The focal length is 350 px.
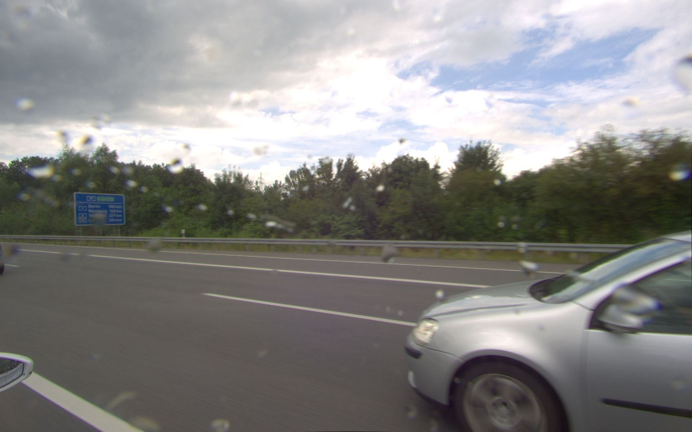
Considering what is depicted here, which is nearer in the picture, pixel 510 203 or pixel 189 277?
pixel 189 277

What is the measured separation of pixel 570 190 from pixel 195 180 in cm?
4934

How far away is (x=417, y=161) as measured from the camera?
40.5 metres

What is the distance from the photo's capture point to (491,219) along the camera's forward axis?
25.7 metres

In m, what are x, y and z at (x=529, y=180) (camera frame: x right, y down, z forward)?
(14.12, -3.13, 27.26)

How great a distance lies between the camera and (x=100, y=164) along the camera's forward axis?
60.5m

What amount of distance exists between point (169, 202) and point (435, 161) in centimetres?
3526

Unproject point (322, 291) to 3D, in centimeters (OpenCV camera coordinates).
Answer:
(-56, 155, 832)

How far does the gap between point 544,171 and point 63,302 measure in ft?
86.6

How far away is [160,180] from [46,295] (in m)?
53.4

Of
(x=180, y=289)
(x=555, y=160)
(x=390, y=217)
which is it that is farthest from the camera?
(x=390, y=217)

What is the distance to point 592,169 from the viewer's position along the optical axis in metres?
21.2

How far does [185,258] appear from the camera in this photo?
17.0 m

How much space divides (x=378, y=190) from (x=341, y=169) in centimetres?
1648

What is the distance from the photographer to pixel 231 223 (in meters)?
39.7

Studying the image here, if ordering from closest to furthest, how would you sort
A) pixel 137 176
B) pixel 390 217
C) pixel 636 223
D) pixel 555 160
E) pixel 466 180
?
pixel 636 223, pixel 555 160, pixel 466 180, pixel 390 217, pixel 137 176

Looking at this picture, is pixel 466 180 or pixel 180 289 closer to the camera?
pixel 180 289

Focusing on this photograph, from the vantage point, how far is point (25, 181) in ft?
84.0

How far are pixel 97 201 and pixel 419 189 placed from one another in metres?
31.3

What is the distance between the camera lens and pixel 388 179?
131ft

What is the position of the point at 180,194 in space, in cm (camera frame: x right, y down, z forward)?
(-2381, -392, 5066)

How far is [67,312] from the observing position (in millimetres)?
6413

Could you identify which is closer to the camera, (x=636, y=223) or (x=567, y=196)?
(x=636, y=223)
